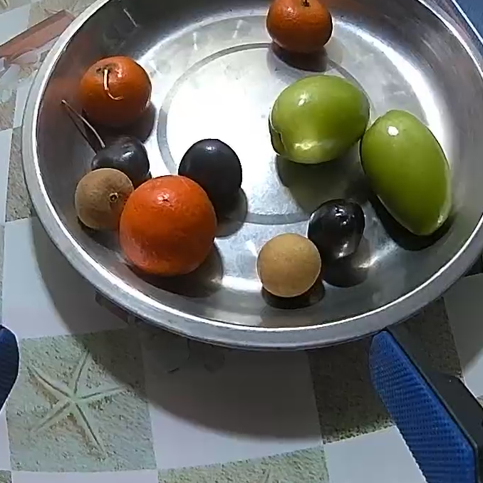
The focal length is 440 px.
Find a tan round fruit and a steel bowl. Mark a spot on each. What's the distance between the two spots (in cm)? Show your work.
Tan round fruit: pixel (290, 258), depth ≈ 16.4 cm
Steel bowl: pixel (191, 17), depth ≈ 25.3 cm
Offset across the image ≈ 14.2 cm
Depth offset = 25.3 − 16.4 = 8.9 cm
Distance = √(offset across the image² + depth offset²) = √(14.2² + 8.9²) = 16.8 cm
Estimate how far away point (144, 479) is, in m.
0.151
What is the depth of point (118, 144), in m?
0.201
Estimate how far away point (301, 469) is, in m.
0.145
